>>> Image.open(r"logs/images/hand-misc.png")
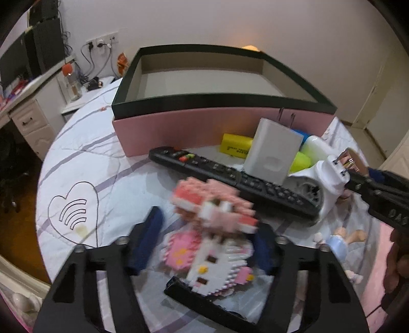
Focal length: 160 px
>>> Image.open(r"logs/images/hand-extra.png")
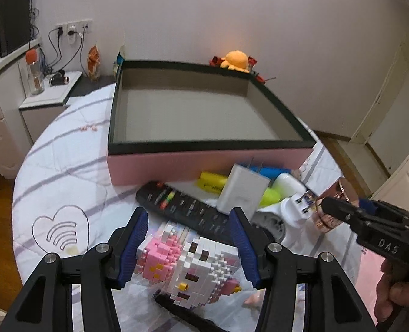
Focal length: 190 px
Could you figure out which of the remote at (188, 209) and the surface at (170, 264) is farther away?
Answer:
the remote at (188, 209)
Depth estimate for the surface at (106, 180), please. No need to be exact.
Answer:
19 centimeters
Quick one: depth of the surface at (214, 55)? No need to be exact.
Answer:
110 centimeters
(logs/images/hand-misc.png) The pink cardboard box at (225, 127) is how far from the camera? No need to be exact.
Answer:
15 centimeters
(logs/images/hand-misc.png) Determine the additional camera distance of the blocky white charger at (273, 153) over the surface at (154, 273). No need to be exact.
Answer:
3 centimeters
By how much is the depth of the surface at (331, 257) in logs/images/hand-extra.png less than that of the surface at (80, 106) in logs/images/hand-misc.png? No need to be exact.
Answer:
62 centimeters
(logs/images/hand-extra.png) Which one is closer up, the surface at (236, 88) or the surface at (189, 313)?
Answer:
the surface at (189, 313)
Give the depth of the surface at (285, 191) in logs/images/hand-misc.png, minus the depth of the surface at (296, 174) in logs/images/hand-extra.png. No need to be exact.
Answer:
-17 centimeters
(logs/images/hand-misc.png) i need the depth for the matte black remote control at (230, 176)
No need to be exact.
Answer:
11 centimeters
